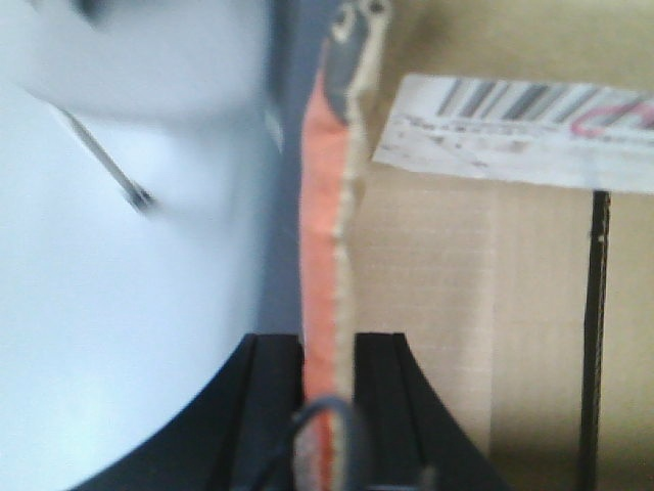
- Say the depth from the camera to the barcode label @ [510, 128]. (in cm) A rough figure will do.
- Somewhere near 14 cm.
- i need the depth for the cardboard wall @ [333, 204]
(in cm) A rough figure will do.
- Roughly 8 cm from the viewpoint.
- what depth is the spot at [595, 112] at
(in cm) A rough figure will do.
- Roughly 13 cm from the viewpoint.
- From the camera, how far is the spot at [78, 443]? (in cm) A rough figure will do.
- Somewhere near 98 cm.
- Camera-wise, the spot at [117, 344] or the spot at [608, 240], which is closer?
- That would be the spot at [608, 240].
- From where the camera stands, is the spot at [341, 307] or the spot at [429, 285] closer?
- It looks like the spot at [341, 307] is nearer.
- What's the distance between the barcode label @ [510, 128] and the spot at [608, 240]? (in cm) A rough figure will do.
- The distance is about 15 cm.
